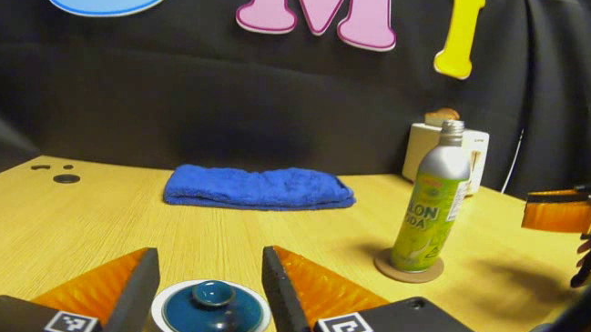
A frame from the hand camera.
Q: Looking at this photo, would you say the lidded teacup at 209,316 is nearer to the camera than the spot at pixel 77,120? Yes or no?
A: Yes
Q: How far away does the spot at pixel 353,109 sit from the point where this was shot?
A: 65.3 centimeters
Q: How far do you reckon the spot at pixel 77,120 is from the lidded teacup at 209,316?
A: 57.4 centimeters
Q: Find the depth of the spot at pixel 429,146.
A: 67.3 centimeters
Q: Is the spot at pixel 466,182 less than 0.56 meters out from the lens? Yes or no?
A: Yes
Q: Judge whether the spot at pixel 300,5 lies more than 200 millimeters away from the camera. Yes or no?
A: Yes
